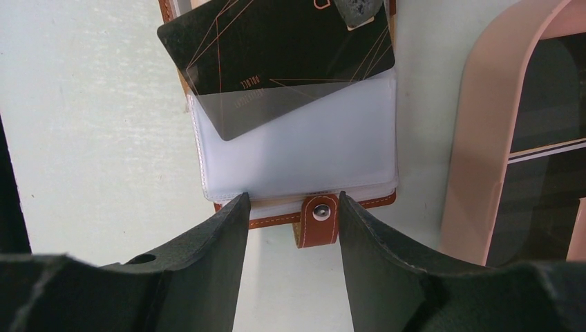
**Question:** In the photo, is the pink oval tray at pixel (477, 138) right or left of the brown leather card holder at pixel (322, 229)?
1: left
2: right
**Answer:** 2

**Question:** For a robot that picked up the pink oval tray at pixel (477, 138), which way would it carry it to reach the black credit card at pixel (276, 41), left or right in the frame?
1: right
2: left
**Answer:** 2

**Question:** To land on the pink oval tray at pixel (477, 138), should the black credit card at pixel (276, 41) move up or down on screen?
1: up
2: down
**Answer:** 2

